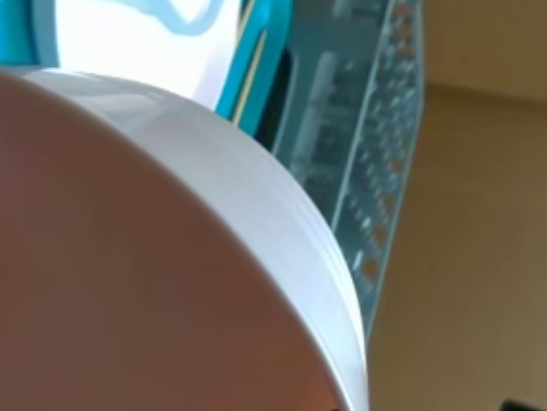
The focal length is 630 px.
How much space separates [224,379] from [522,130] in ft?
4.760

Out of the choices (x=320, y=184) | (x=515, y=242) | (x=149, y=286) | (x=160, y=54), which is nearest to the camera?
(x=149, y=286)

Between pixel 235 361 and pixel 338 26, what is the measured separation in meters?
0.400

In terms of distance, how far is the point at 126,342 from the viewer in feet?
0.480

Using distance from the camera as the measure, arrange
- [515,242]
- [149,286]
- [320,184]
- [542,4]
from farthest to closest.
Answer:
1. [515,242]
2. [542,4]
3. [320,184]
4. [149,286]

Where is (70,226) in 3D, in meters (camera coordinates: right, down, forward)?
(-0.041, 0.004, 0.136)

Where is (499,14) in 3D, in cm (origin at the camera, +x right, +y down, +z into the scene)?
(32.1, -27.1, 84.6)

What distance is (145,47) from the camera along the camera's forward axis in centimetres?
36.8

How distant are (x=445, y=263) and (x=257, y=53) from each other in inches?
41.43

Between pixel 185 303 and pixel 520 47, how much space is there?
90.5 centimetres

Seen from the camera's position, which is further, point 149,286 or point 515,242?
point 515,242

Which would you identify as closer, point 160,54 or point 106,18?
point 106,18

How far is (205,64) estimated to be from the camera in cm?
41.2

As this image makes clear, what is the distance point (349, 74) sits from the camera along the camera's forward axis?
1.572 ft

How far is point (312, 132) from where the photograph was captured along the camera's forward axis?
1.555 ft

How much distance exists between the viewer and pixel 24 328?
148mm

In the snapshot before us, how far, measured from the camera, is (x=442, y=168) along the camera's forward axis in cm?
144.9

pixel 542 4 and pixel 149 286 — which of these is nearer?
pixel 149 286

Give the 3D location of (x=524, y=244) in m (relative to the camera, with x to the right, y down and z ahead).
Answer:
(0.580, 0.089, 1.383)

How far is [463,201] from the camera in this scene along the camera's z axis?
1.425 m

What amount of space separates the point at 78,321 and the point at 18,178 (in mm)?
36

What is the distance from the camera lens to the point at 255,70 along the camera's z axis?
0.466 m
